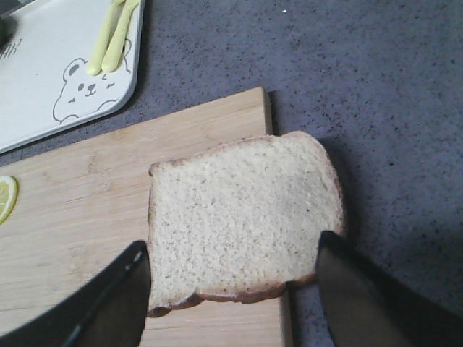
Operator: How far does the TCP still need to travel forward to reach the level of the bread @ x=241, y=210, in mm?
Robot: 111 millimetres.
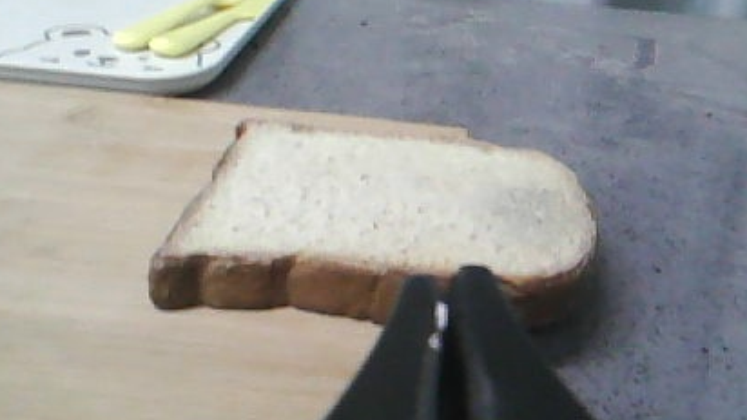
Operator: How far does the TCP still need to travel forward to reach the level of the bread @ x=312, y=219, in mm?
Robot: 166 millimetres.
